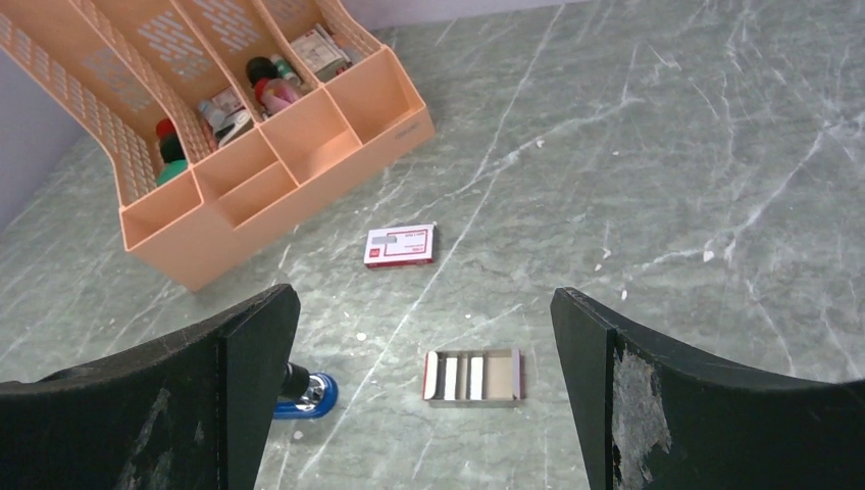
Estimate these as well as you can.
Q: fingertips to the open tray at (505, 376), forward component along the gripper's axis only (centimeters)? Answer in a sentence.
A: Moving straight along its axis, the tool tip reaches the level of the open tray at (505, 376) after 6.2 centimeters.
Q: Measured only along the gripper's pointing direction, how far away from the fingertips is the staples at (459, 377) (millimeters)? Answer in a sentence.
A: The fingertips would come level with the staples at (459, 377) after a forward move of 64 millimeters.
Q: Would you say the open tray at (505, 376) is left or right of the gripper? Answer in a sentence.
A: Relative to the end effector, the open tray at (505, 376) falls on the right.
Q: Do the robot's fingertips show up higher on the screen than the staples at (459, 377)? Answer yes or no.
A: Yes.
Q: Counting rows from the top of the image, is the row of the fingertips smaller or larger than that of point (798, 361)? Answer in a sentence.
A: The row number is smaller for the fingertips.
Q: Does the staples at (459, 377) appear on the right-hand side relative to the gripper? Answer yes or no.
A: Yes
